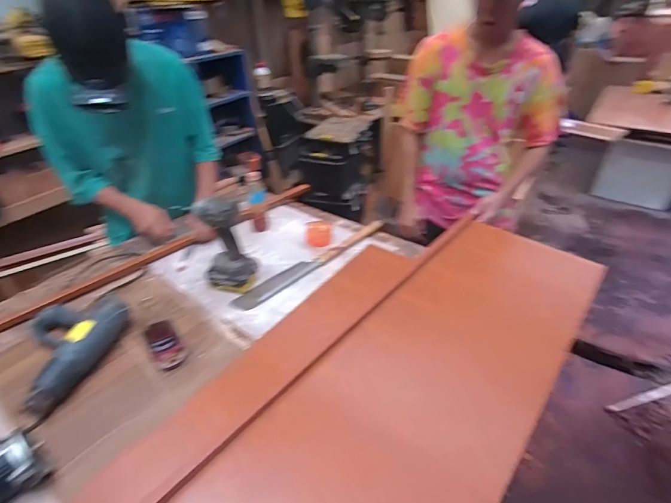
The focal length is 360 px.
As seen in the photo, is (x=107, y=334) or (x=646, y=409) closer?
(x=107, y=334)

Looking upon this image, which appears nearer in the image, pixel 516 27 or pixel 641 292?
pixel 516 27

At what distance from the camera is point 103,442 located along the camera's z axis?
2.089ft

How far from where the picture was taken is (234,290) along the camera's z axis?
36.01 inches

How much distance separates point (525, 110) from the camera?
3.812ft

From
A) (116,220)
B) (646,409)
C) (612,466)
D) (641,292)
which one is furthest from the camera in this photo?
(641,292)

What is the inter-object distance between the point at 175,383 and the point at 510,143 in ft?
3.934

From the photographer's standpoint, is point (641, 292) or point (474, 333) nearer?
point (474, 333)

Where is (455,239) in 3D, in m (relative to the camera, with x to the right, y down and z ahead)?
(0.342, -0.035, 1.034)

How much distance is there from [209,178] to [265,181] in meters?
1.426

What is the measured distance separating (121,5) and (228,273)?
159.0 centimetres

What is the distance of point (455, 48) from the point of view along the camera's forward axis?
1.143m

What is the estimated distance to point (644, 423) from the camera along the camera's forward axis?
4.851ft

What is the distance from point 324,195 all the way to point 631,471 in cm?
217.9

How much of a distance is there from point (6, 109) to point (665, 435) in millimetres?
2984

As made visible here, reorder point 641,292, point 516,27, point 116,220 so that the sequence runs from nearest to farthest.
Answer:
point 516,27 < point 116,220 < point 641,292

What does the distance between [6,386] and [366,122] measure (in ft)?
7.662

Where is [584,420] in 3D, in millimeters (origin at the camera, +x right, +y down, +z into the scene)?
(1058, 718, 1540)

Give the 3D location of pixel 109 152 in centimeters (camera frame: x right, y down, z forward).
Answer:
(-67.6, -29.7, 108.3)

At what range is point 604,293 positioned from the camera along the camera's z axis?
7.142ft

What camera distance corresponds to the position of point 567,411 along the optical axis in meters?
1.577

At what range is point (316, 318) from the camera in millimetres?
828

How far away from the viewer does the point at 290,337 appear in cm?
78.2
